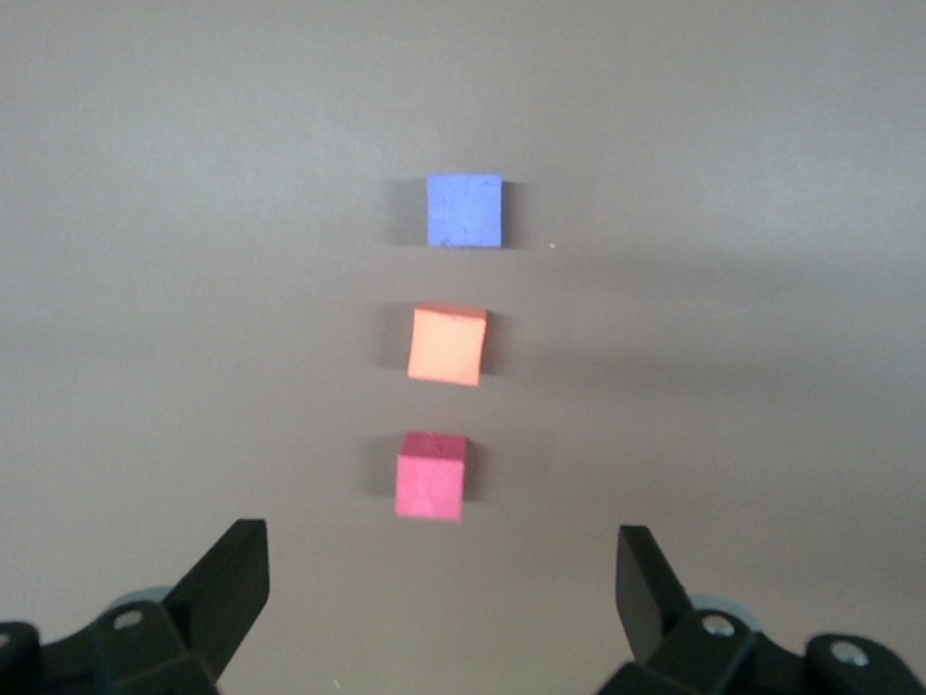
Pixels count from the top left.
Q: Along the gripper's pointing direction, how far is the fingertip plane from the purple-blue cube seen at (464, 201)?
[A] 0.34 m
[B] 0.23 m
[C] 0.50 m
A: [A]
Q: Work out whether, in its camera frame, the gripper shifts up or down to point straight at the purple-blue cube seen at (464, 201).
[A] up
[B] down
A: [A]
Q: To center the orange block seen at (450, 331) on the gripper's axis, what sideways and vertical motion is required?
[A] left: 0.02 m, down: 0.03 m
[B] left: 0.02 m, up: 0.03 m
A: [B]
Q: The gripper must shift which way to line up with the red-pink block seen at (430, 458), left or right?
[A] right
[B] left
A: [B]
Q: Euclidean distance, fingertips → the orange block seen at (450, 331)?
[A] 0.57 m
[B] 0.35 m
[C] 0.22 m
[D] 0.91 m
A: [B]
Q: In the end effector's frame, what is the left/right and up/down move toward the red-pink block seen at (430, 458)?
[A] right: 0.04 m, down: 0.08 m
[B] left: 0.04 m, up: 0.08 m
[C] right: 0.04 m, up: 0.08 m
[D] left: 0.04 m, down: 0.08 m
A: [D]
